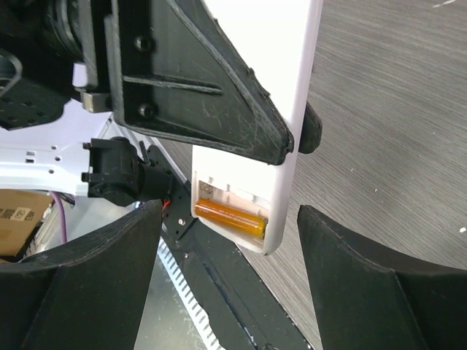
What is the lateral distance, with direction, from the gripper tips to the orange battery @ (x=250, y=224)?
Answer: 10 millimeters right
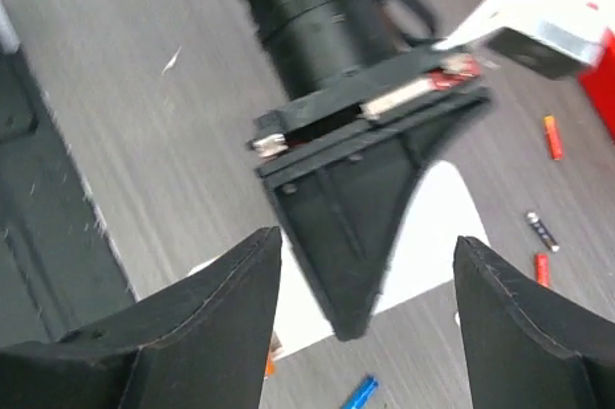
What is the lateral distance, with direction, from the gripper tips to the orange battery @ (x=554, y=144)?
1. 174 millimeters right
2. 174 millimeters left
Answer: 1
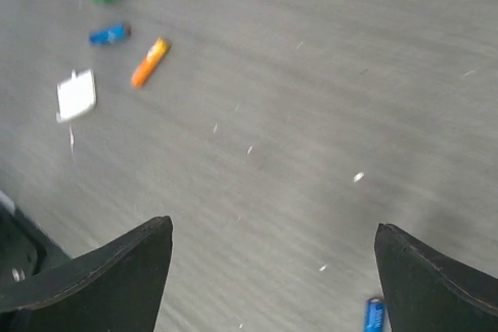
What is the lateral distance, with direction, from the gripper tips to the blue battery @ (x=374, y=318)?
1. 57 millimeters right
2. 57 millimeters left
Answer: 1
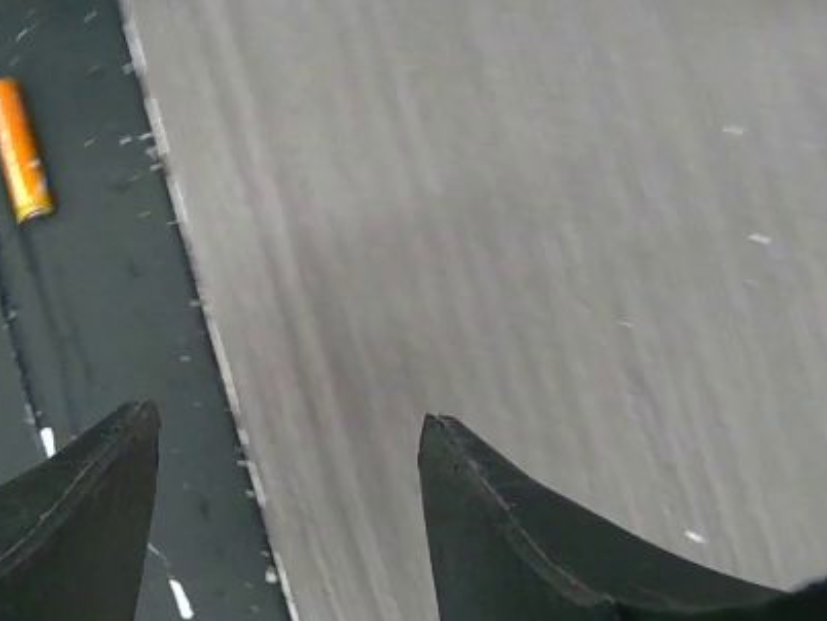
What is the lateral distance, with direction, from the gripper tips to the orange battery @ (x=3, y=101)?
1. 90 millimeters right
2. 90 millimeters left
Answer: 2
